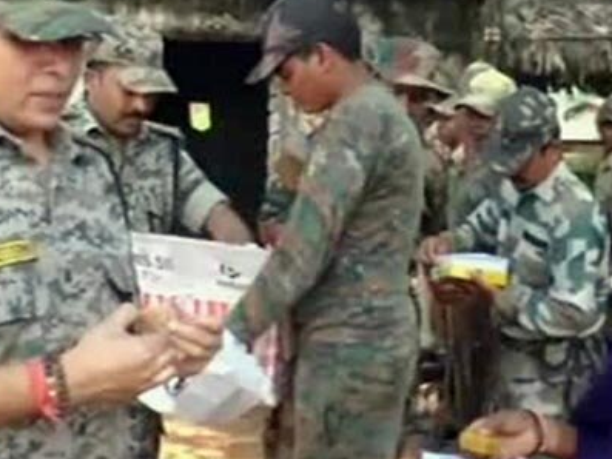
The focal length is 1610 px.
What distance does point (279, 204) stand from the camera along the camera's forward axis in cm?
628

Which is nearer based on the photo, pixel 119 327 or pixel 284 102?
pixel 119 327

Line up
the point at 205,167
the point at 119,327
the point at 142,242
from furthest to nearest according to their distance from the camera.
the point at 205,167
the point at 142,242
the point at 119,327

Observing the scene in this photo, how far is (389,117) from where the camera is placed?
443 cm

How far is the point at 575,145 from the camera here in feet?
51.9

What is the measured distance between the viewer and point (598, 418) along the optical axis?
2.36 metres

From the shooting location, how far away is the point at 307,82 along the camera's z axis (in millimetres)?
4555

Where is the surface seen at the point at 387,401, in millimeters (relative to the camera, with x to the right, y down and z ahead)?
(234, 493, 4598)

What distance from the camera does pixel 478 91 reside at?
7.48m

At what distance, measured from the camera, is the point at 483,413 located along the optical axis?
5665 millimetres

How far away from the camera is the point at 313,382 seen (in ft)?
15.0

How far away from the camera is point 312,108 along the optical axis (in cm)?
462

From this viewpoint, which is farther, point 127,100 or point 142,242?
point 127,100

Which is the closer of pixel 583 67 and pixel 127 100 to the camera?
pixel 127 100

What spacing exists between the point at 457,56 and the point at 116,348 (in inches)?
362

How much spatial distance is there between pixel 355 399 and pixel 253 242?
0.56 m

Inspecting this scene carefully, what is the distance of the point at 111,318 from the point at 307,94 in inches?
96.1

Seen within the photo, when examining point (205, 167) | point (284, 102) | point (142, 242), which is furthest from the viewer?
point (205, 167)

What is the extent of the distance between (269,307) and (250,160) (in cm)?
995

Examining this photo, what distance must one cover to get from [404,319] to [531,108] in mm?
885

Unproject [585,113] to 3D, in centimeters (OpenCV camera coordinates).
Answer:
(301, -126, 1726)

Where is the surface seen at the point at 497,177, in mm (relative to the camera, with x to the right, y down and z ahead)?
(623, -168, 5223)

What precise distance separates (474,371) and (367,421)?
1.36 metres
